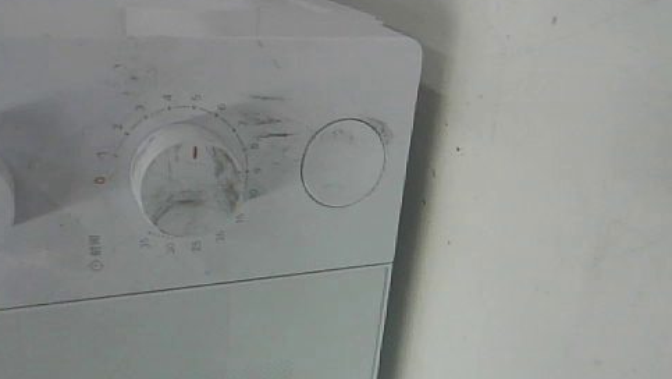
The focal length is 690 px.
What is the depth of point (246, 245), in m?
0.27
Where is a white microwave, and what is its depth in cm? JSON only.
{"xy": [124, 195], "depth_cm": 24.4}
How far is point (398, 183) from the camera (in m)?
0.28
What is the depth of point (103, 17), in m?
0.25
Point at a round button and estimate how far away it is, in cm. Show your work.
Pixel: (344, 159)
Edges: (343, 120), (343, 206)
Size in pixels = 206 − 120 = 86 px
True size ≈ 3.4 cm
Depth = focal length × true size ÷ size in pixels = 690 × 3.4 ÷ 86 = 27.3 cm
